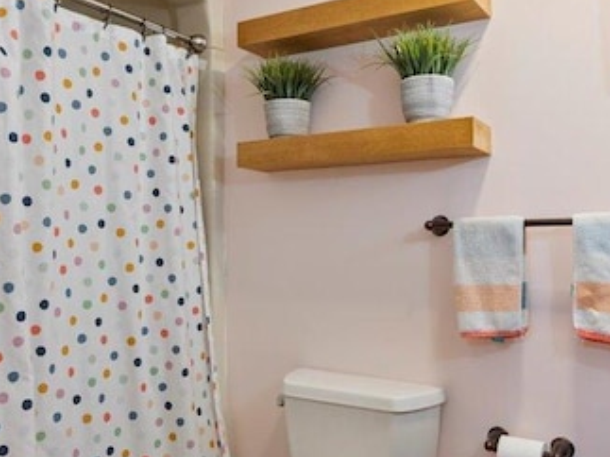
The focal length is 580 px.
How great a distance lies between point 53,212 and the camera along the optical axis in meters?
1.60

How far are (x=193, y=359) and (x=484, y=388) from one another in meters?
0.94

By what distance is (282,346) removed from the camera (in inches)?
77.1

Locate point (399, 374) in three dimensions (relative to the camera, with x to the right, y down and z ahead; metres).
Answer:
(0.29, 0.44, 1.71)

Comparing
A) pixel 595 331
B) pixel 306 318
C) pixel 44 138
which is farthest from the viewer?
pixel 306 318

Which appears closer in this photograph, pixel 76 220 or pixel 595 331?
pixel 595 331

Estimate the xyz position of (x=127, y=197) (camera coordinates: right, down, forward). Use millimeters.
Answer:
(-521, -90, 1799)

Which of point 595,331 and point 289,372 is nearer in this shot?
point 595,331

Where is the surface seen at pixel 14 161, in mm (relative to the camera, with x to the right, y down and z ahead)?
(-710, -162, 1521)

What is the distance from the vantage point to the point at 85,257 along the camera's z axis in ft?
5.58

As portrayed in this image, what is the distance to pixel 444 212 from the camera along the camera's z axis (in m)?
1.65

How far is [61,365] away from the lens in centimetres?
162

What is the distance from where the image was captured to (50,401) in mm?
1587

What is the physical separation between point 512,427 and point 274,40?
135 cm

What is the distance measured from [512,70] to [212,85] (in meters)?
1.04

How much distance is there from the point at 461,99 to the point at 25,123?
1.16 meters

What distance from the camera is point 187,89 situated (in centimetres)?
201

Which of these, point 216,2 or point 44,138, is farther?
point 216,2

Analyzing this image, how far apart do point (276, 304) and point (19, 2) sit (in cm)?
112

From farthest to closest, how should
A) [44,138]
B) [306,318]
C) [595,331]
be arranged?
[306,318] → [44,138] → [595,331]

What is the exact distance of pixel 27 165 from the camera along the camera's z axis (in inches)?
61.9

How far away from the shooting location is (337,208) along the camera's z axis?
1.85 metres

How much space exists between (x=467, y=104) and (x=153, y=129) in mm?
967
